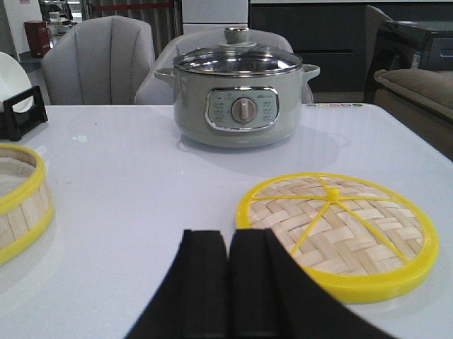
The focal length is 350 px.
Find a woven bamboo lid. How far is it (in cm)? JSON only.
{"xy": [340, 229], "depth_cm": 36.2}
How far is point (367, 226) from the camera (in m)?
0.366
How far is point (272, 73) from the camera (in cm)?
55.6
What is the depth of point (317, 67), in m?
0.666
